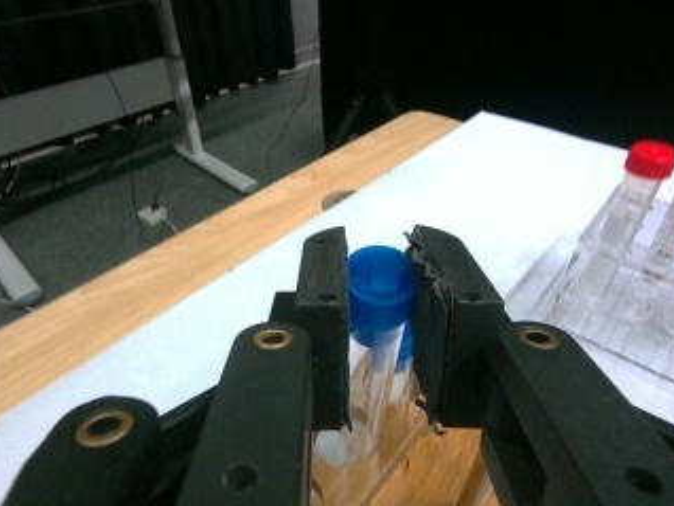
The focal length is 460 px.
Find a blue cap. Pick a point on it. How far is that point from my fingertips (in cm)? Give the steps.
Where the fingertips would meet: at (376, 279), depth ≈ 11.2 cm
Blue cap: at (382, 288), depth ≈ 9.9 cm
Forward = object depth − fingertip depth = 9.9 − 11.2 = -1.3 cm
Right of the fingertips ≈ 0.0 cm
Down from the fingertips ≈ 0.1 cm
Total distance = √(forward² + right² + down²) = √((-1.3)² + 0.0² + 0.1²) = 1.3 cm
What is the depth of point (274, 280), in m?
0.342
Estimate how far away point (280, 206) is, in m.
0.454
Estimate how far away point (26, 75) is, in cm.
153.5
